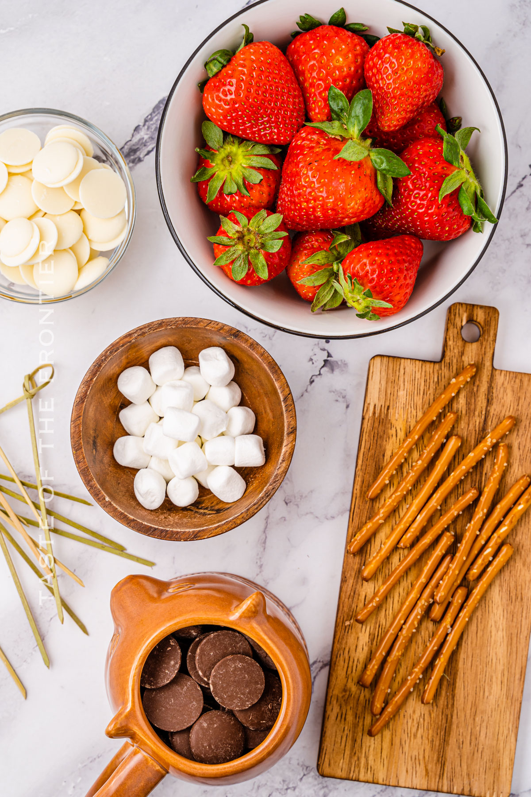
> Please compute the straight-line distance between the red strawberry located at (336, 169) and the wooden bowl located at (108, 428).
14.3 cm
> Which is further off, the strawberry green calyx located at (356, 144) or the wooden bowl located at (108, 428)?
the wooden bowl
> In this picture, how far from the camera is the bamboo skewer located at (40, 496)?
34.4 cm
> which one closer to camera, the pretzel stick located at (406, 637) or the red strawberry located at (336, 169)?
the red strawberry
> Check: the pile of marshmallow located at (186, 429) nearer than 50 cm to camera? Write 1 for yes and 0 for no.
1
